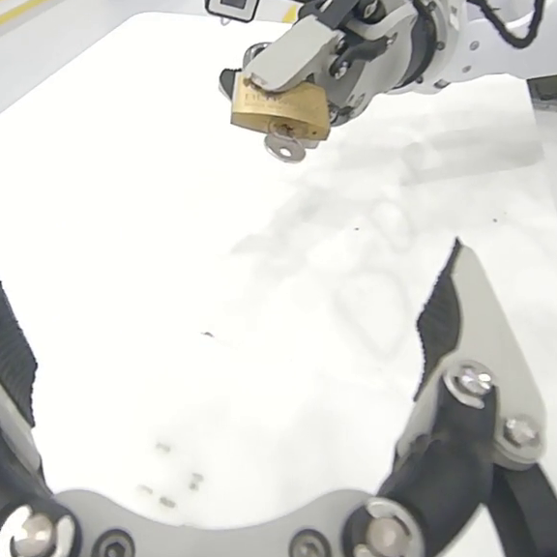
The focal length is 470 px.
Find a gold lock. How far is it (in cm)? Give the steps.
Position in the image: (297, 111)
Endpoints: (232, 102), (329, 115)
Span in pixels = √((329 − 232)² + (115 − 102)²) = 98 px
Real span ≈ 4.5 cm
Depth = focal length × real span ÷ span in pixels = 470 × 4.5 ÷ 98 = 21.6 cm
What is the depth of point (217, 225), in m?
0.40
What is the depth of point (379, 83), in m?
0.28
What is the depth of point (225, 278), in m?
0.35
